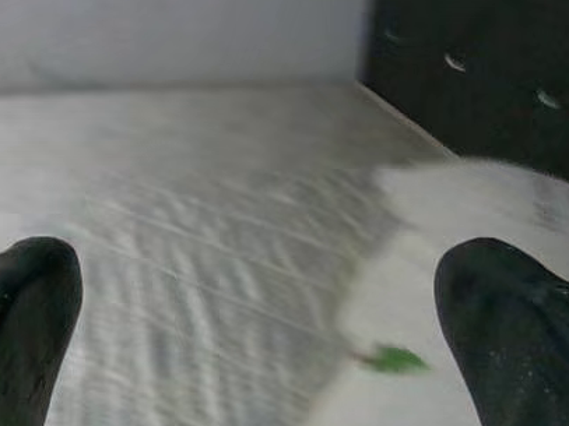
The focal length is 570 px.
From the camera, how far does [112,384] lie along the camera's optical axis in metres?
0.56

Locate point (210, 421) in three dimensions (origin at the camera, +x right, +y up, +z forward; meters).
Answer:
(-0.071, -0.200, 0.534)

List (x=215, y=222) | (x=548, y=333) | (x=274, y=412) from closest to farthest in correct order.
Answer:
1. (x=548, y=333)
2. (x=274, y=412)
3. (x=215, y=222)

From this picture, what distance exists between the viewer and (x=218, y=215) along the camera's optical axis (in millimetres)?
879

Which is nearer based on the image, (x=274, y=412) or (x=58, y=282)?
(x=58, y=282)

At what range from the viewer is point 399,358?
44.6 centimetres

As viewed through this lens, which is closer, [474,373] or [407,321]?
[474,373]

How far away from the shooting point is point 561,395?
0.236 feet

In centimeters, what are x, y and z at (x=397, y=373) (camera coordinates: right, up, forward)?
(8.4, -12.1, 43.4)

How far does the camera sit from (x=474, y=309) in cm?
9.5

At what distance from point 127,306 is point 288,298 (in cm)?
19.8

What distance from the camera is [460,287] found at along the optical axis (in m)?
0.10

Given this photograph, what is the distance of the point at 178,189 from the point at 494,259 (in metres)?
0.88

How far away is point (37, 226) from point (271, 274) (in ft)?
1.17

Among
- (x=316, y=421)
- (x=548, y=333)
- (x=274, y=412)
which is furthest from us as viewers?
(x=274, y=412)

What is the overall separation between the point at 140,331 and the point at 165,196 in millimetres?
329

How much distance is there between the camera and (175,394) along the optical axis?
559 mm

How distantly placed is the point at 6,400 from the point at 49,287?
0.02 m

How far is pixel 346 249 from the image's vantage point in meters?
0.82

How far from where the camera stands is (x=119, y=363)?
58.8cm

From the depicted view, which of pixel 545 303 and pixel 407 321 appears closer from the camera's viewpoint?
pixel 545 303

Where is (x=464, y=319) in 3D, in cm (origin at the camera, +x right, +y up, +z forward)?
(3.0, -1.8, 9.8)
